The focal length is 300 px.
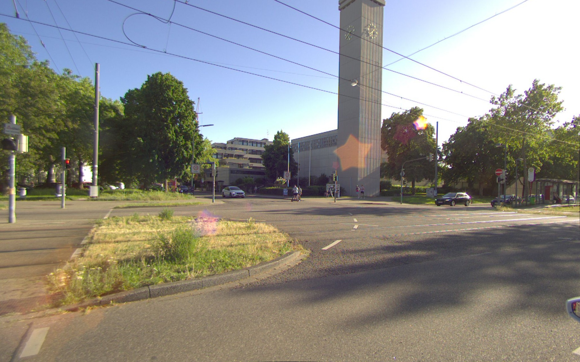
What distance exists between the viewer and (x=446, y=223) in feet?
38.3

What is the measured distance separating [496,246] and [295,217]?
6981mm

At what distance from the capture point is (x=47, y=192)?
2488cm

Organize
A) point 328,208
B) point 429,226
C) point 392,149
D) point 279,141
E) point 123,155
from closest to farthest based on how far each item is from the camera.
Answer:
point 429,226, point 328,208, point 123,155, point 392,149, point 279,141

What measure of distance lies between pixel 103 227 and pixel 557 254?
11.4m

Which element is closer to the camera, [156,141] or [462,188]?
[156,141]

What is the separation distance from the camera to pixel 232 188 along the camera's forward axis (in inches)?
1514

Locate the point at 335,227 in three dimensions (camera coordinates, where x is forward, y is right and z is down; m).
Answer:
(9.79, 1.44, 1.39)

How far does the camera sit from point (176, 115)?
41893 millimetres

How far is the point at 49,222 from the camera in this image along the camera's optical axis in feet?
30.6

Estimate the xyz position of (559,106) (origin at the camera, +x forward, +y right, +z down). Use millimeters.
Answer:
(29562, 26572, -7313)

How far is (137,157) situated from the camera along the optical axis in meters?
38.6

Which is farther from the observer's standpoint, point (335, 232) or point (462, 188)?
point (462, 188)

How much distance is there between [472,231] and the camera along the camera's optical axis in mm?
9689

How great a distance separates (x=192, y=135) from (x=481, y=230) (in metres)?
38.1

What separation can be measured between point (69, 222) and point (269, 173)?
216ft

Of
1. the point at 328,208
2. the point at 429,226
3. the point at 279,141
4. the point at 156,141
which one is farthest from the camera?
the point at 279,141

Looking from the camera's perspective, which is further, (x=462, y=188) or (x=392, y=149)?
(x=462, y=188)

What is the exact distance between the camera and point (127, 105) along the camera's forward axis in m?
45.1

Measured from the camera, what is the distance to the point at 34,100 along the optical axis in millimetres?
25654

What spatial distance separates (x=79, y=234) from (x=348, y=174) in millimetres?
42589

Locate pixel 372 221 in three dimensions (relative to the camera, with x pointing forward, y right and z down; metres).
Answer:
(11.43, 3.06, 1.43)

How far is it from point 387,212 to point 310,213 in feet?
15.9
